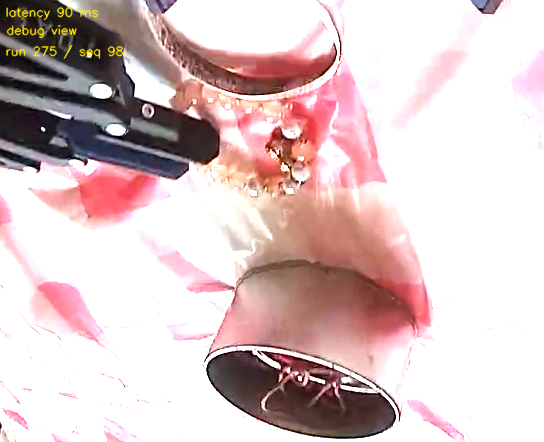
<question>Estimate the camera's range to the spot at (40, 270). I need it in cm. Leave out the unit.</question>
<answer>33.7</answer>
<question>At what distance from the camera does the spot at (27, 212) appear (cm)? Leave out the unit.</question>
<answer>29.3</answer>
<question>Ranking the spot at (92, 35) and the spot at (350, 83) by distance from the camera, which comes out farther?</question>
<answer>spot at (350, 83)</answer>
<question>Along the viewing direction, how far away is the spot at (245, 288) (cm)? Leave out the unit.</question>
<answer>24.9</answer>
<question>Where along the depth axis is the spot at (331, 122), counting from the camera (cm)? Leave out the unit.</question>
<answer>17.3</answer>
